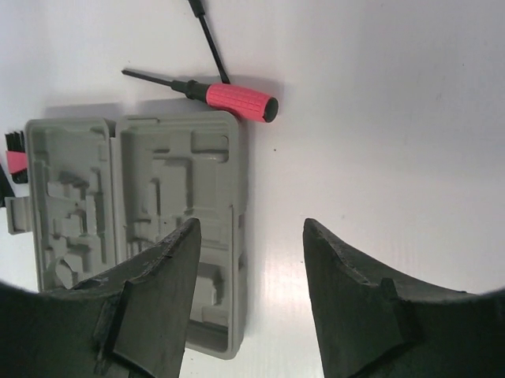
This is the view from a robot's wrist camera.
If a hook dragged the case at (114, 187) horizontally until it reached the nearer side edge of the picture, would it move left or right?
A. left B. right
A.
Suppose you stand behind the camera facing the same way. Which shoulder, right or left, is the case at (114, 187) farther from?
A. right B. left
A.
